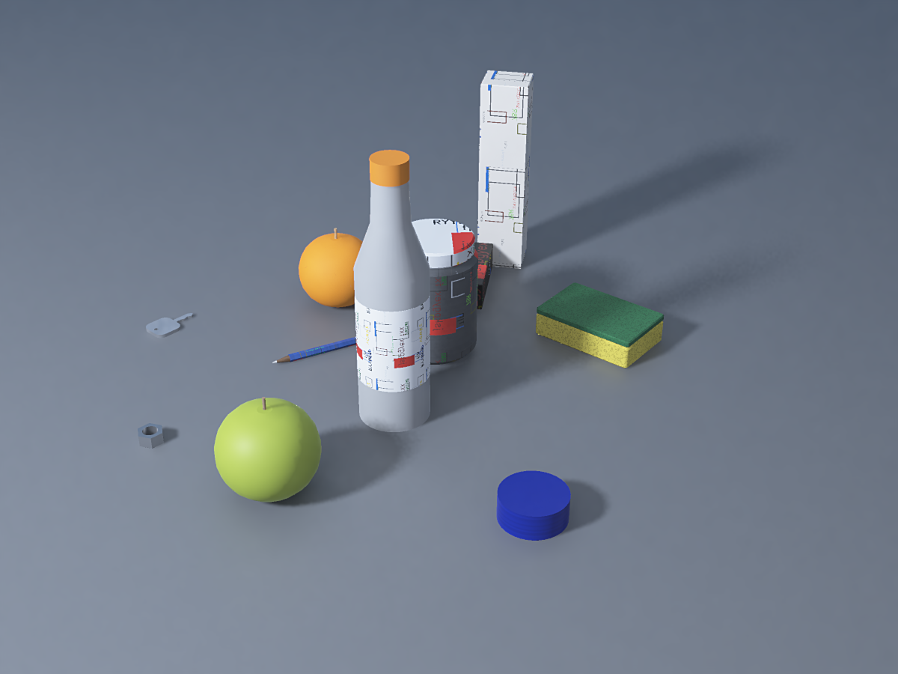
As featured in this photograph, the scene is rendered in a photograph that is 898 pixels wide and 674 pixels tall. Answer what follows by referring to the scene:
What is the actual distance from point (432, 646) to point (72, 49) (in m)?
1.338

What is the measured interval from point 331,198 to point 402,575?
0.636m

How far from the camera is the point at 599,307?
1.137 metres

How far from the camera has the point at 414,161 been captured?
1.496 metres

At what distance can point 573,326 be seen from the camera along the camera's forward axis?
111.6cm

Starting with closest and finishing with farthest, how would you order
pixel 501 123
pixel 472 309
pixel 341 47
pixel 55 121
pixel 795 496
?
1. pixel 795 496
2. pixel 472 309
3. pixel 501 123
4. pixel 55 121
5. pixel 341 47

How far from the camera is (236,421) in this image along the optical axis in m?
0.909

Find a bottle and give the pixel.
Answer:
(392,305)

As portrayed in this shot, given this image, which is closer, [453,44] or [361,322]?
[361,322]

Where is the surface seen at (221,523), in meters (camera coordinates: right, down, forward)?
(-0.169, 0.139, 0.916)

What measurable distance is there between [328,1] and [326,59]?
0.988 ft

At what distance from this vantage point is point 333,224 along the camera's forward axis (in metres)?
1.347

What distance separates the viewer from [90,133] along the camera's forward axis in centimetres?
156.6

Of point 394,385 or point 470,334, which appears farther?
point 470,334

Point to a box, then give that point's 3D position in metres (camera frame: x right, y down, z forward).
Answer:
(504, 165), at (0.055, -0.168, 1.204)

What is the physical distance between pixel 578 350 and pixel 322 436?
26.1 centimetres

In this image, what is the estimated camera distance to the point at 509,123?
46.51 inches

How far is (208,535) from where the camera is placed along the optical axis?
0.904 meters

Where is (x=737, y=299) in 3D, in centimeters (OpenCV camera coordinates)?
(28.4, -3.6, 120.9)
